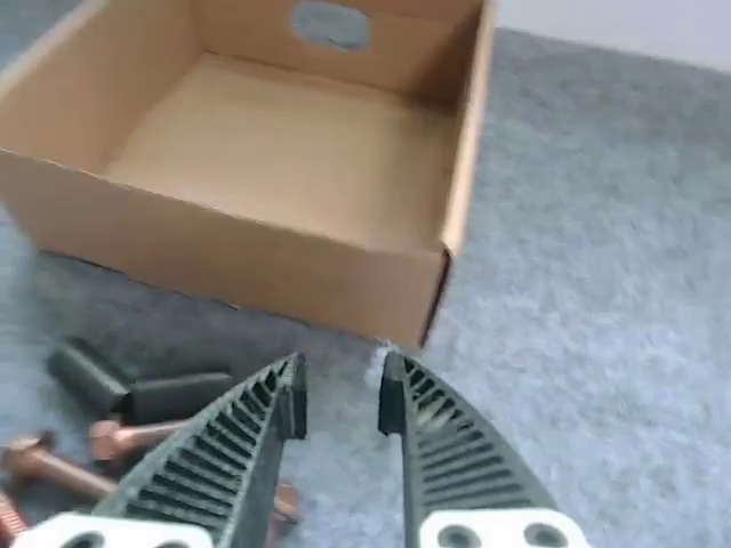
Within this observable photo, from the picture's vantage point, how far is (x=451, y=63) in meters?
0.314

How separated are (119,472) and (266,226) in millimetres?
103

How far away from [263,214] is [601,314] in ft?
0.572

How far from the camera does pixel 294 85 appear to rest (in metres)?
0.336

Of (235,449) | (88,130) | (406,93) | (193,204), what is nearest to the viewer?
(235,449)

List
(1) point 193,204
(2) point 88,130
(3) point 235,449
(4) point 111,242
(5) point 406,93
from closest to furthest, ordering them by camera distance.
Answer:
(3) point 235,449 → (1) point 193,204 → (4) point 111,242 → (2) point 88,130 → (5) point 406,93

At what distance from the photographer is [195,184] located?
275 millimetres

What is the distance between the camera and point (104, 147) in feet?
0.898

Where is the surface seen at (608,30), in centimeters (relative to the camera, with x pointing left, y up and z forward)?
(-17.9, 18.7, 39.8)

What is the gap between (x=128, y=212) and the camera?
194mm

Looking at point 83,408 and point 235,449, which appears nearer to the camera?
point 235,449

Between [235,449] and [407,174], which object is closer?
[235,449]

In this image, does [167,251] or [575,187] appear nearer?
[167,251]

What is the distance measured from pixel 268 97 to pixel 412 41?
95 millimetres

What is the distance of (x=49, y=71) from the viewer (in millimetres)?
226

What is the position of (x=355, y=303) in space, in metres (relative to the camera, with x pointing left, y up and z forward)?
(0.008, -0.012, 0.204)

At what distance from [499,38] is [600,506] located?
34.4 cm

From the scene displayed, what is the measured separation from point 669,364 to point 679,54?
288 mm

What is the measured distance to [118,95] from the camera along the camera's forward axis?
0.278 meters

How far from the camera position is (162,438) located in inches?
7.37

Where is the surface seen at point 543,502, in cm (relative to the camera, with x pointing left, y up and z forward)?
(-2.6, -3.5, 8.0)

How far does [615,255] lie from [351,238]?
13.8 cm

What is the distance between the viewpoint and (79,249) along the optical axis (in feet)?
0.750
